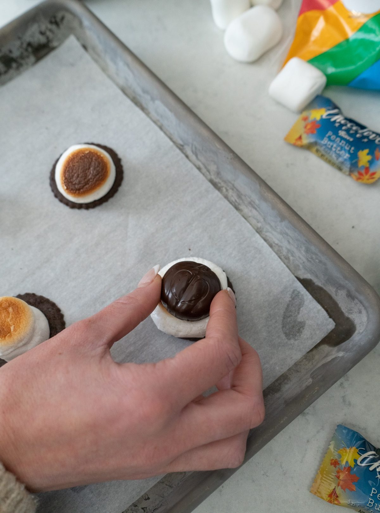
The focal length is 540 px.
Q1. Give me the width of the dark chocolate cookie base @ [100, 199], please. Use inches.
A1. 1.9 inches

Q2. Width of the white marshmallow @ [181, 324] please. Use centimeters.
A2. 4.9 centimeters

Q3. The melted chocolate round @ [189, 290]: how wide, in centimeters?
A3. 3.4 centimeters

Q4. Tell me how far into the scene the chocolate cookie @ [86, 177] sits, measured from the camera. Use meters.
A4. 0.350 meters

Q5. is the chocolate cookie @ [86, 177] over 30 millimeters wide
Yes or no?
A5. yes

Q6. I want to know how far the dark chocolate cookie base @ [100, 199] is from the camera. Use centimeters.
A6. 35.5 centimeters

